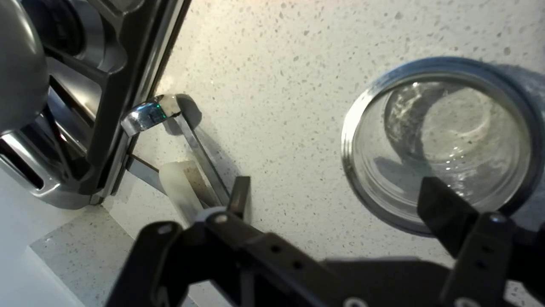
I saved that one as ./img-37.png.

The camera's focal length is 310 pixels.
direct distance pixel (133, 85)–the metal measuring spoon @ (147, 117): 4.3 centimeters.
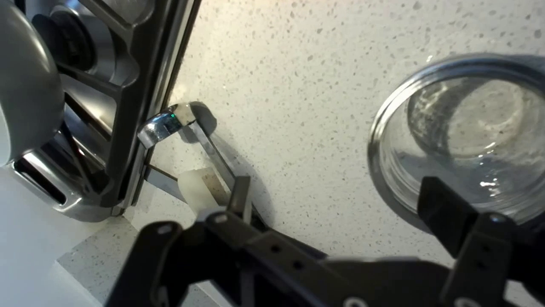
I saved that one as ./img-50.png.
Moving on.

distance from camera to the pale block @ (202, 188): 32.9 centimeters.
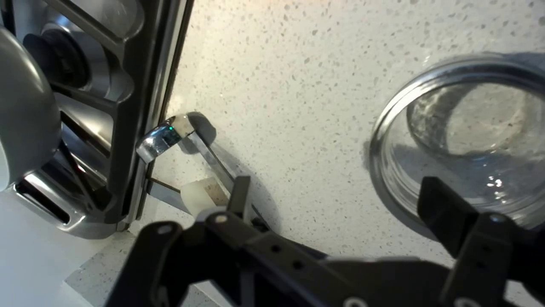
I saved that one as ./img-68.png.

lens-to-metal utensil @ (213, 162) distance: 31.7 centimeters.
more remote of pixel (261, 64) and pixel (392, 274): Pixel (261, 64).
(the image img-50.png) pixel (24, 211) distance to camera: 45.5 centimeters.
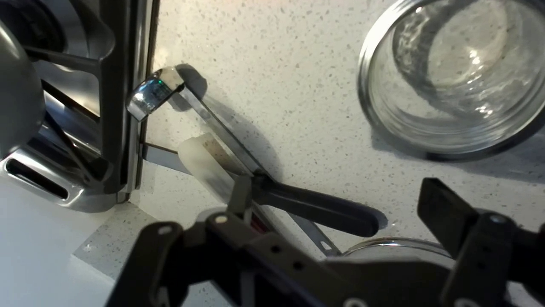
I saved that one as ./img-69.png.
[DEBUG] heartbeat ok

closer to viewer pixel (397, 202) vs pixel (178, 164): Pixel (397, 202).
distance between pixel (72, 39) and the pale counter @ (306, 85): 28.0 centimeters.
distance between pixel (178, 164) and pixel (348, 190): 19.8 centimeters.
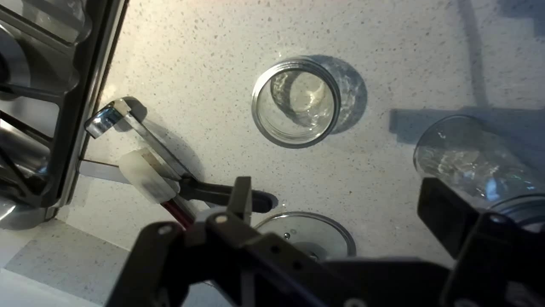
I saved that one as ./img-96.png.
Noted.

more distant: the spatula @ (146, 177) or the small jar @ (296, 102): The spatula.
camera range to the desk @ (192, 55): 35.7 centimeters.
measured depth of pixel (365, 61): 34.3 centimeters.
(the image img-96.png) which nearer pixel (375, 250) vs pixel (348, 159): Pixel (348, 159).
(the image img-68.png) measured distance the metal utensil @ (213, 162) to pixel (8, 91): 18.0 centimeters.
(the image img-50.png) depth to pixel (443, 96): 19.7 centimeters.
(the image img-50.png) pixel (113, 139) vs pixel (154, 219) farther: Pixel (154, 219).
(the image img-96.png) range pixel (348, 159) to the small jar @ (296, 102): 10.6 centimeters.
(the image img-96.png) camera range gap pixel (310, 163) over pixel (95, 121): 6.6 centimeters.
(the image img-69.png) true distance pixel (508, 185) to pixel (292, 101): 18.0 centimeters.
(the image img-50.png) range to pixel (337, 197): 27.5 centimeters.
